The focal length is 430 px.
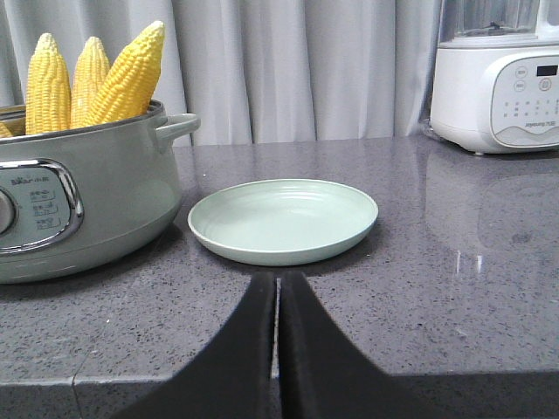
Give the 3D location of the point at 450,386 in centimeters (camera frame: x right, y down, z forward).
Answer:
(10.6, 11.9, 27.4)

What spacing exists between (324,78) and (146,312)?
62.5cm

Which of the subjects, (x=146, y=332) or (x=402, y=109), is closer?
(x=146, y=332)

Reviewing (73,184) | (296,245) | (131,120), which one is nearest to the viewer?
(73,184)

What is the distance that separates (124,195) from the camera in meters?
0.39

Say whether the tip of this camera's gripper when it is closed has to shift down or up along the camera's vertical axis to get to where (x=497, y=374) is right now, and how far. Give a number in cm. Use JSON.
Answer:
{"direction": "down", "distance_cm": 8.1}

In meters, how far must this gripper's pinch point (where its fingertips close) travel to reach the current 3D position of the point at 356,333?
0.21

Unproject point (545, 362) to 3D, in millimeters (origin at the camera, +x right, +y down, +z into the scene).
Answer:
(166, 105, 275)

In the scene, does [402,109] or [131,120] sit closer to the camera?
[131,120]

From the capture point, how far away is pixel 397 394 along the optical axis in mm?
65

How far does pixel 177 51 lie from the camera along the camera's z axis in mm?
812

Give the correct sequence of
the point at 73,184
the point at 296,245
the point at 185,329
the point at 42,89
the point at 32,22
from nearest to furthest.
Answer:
1. the point at 185,329
2. the point at 73,184
3. the point at 296,245
4. the point at 42,89
5. the point at 32,22

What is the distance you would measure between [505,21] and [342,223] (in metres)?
0.51

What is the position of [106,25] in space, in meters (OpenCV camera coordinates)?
(-0.322, -0.317, 0.809)

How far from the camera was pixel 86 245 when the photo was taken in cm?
36.8

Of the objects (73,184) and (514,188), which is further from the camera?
(514,188)

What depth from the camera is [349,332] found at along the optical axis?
0.31 m

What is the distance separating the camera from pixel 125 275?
400 mm

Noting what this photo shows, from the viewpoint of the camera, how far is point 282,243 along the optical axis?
42.9 cm

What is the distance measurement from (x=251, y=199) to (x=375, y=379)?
46.0cm

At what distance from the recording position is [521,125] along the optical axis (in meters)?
0.65

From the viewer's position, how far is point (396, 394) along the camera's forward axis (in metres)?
0.07

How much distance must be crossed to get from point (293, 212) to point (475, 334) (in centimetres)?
24.5

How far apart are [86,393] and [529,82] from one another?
657mm

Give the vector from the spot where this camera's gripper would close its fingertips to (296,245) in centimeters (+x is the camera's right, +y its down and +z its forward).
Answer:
(1.5, 1.8, 30.1)

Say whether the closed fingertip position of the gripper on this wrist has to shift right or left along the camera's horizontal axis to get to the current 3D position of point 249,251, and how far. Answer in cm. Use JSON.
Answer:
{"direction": "left", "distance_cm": 2.7}

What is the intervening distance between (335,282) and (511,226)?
0.709ft
